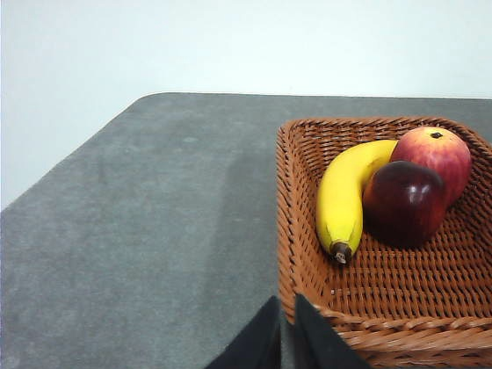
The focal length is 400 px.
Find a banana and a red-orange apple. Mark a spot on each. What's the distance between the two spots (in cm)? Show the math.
Banana: at (346, 176), depth: about 34.8 cm
Red-orange apple: at (430, 147), depth: about 34.2 cm
Gap across the image: about 7.5 cm
Depth gap = 34.8 - 34.2 = 0.6 cm
Total distance = sqrt(gap across the image^2 + depth gap^2) = sqrt(7.5^2 + 0.6^2) = 7.5 cm
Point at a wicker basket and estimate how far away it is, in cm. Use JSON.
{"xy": [471, 298], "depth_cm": 28.5}
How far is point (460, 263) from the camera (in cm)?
31.5
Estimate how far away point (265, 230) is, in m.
0.368
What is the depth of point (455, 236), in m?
0.344
